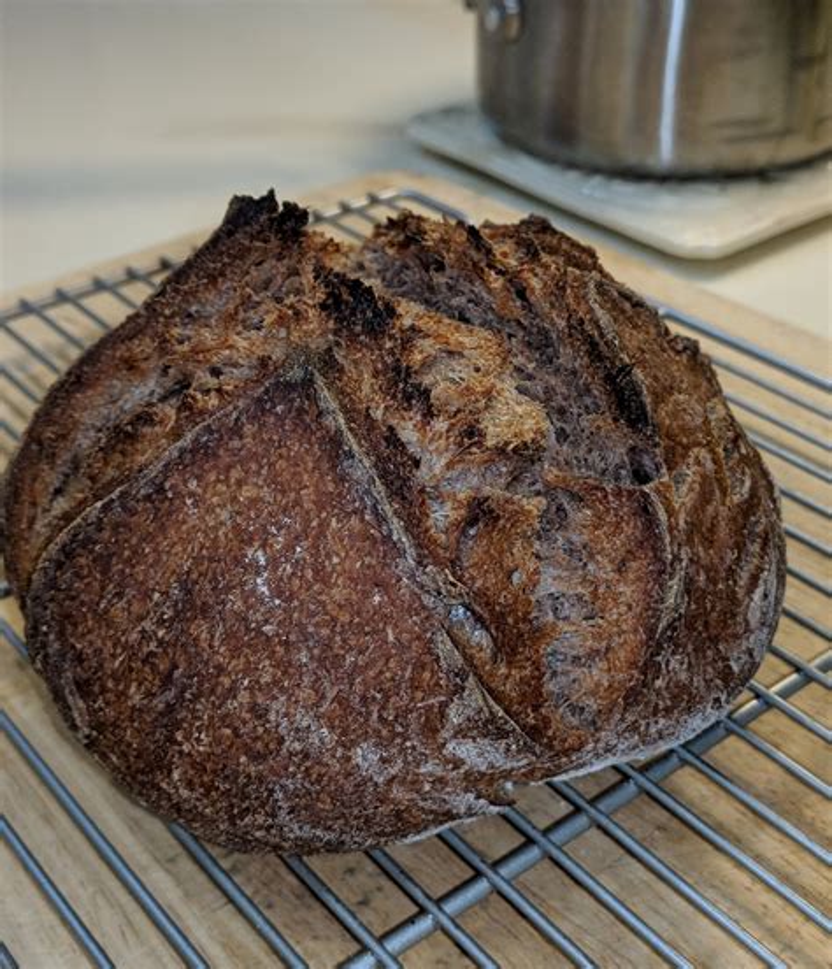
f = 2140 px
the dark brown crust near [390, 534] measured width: 21.5 centimetres
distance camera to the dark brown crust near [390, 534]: 58.5 centimetres
